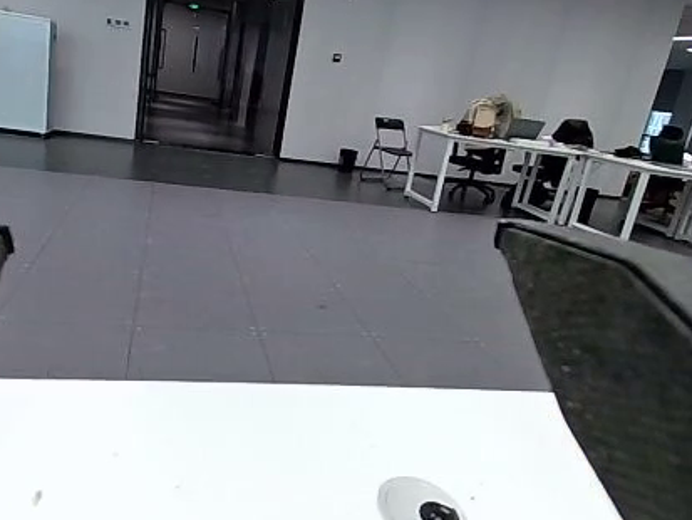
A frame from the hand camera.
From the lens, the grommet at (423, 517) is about 35.3cm away.
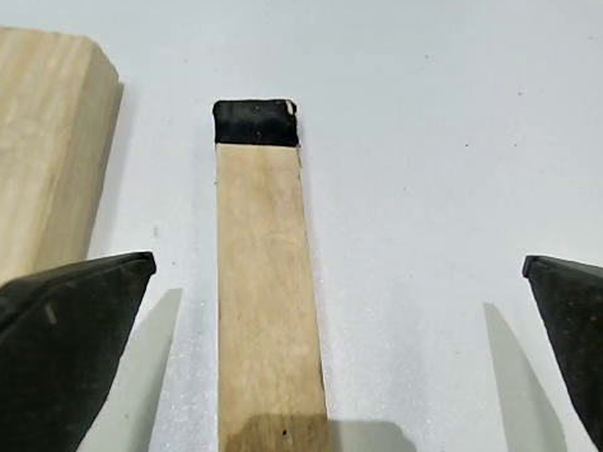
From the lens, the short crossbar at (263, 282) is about 12.0cm away.
